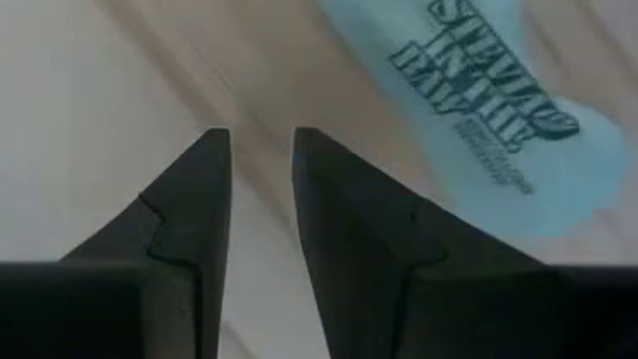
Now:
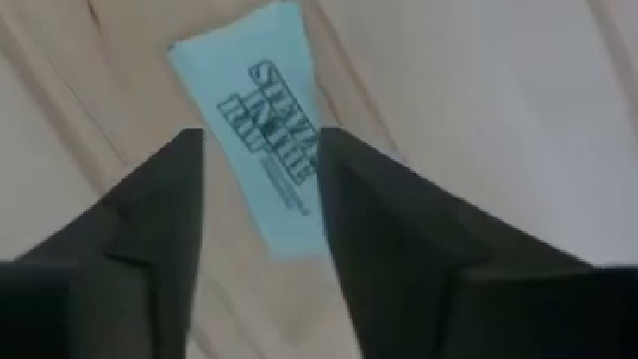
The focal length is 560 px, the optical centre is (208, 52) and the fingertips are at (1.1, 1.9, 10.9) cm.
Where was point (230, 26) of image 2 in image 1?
out of view
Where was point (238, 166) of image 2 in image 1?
[422, 133]
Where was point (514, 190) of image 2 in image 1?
out of view
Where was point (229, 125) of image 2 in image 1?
[406, 82]
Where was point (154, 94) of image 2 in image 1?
[301, 49]
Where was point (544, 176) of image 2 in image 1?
out of view
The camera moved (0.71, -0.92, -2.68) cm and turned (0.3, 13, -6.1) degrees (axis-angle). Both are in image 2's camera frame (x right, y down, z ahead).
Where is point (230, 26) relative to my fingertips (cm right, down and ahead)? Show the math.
Same point in image 1: out of view, so can't triangulate
Depth by eye: about 13.5 cm
Right of the camera = (x - centre x) * depth / focal length = (230 - 208) * 13.5 / 560 = 0.5 cm
Down from the camera = (y - centre y) * depth / focal length = (26 - 52) * 13.5 / 560 = -0.6 cm
From the fingertips = (right, down, depth) - fingertips = (0.5, -0.6, 13.5) - (1.1, 1.9, 10.9) = (-0.6, -2.5, 2.6) cm
Would closing now pinch that exact spot? no
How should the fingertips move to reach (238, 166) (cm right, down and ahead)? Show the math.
Same point in image 1: (422, 133)
Lens distortion: small
With the camera's turn undone = (422, 133) rotated by (-0.3, -13, 6.1) degrees = (277, 146)
Parallax in x = 277 - 238 = 39 px
Pixels from centre = 277 - 208 = 69 px
Depth = (focal length * move right - pixels from centre * move ahead) / parallax = (560 * 0.71 - 69 * (-2.68)) / 39 = (397.6 - (-184.92)) / 39 = 582.52 / 39 = 14.9 cm
Right of the camera = (x - centre x) * depth / focal length = (238 - 208) * 14.9 / 560 = 0.8 cm
Down from the camera = (y - centre y) * depth / focal length = (166 - 52) * 14.9 / 560 = 3.0 cm
From the fingertips = (right, down, depth) - fingertips = (0.8, 3.0, 14.9) - (1.1, 1.9, 10.9) = (-0.3, 1.1, 4.0) cm
Would closing now pinch that exact spot? no
